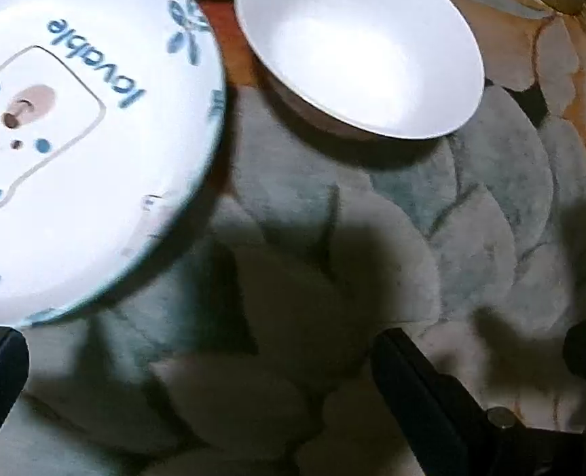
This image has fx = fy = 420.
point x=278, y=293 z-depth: 170 mm
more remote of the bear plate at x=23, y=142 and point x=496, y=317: point x=496, y=317
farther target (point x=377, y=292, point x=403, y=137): point x=377, y=292
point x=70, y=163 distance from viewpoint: 153 mm
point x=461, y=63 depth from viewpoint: 170 mm
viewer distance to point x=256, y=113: 188 mm
